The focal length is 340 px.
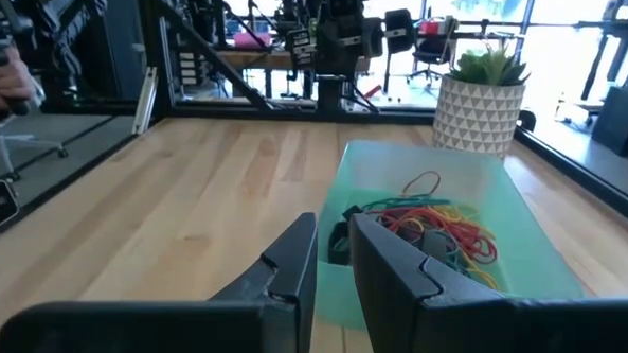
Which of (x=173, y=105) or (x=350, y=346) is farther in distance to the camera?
(x=173, y=105)

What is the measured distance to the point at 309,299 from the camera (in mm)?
75

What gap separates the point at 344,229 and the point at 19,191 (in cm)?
42.5

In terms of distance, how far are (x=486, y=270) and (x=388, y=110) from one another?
1.630 ft

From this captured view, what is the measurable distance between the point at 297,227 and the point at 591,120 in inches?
162.90

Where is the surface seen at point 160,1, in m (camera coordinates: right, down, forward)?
(-0.302, -0.344, 0.665)

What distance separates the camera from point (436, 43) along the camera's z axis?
12.141 feet

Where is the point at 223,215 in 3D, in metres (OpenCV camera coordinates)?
(-0.107, 0.046, 0.409)

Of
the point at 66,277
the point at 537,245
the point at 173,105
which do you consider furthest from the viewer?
the point at 173,105

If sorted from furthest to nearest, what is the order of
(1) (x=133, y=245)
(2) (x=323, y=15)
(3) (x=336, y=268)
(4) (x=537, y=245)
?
(2) (x=323, y=15), (1) (x=133, y=245), (4) (x=537, y=245), (3) (x=336, y=268)

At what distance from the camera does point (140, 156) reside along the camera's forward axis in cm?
55.5

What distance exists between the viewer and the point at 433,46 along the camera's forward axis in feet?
12.19

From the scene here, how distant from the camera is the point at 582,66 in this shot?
3.32 meters

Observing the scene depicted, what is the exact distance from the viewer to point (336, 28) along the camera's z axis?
505mm

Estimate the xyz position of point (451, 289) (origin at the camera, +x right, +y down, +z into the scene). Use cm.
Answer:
(2.5, 2.1, 6.3)

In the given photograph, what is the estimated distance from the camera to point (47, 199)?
1.394 feet

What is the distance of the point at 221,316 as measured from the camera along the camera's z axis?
3.5cm

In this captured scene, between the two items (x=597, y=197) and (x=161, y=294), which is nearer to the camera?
(x=161, y=294)

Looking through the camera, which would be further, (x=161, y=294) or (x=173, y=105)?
(x=173, y=105)

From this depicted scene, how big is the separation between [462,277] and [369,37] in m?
0.48

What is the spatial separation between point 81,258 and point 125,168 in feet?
0.70

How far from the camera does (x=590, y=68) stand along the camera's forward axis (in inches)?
129.38

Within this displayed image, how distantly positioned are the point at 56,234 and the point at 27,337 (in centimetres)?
41.6
